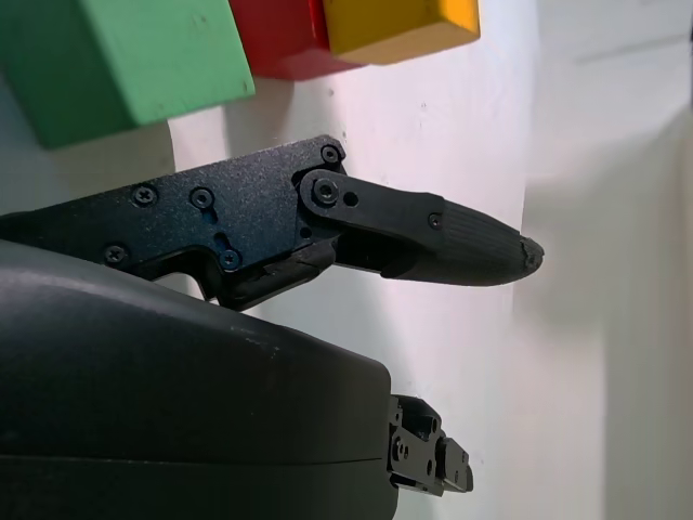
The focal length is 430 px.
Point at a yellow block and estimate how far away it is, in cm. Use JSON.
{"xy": [371, 31], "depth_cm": 14.9}
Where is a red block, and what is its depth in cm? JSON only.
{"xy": [285, 40], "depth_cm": 16.1}
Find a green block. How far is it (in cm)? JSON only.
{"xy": [94, 67], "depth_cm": 9.7}
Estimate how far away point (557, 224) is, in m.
0.66
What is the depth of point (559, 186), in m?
0.68
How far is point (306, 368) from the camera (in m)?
0.07
